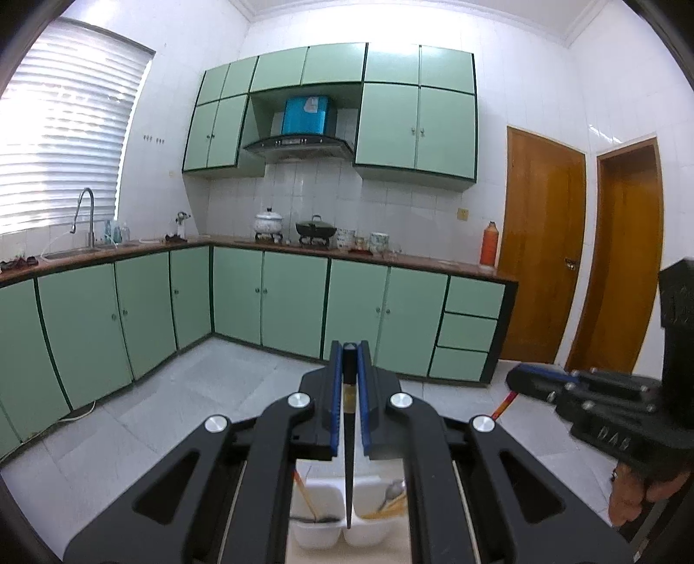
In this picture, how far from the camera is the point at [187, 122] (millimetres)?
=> ~1729 millimetres
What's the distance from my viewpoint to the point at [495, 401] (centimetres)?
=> ~145.1 centimetres
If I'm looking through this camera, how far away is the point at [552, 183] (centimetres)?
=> ~166.1 centimetres
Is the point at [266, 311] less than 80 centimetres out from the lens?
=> no
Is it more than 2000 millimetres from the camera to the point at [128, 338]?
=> no
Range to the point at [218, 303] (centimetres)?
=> ~190.1 centimetres
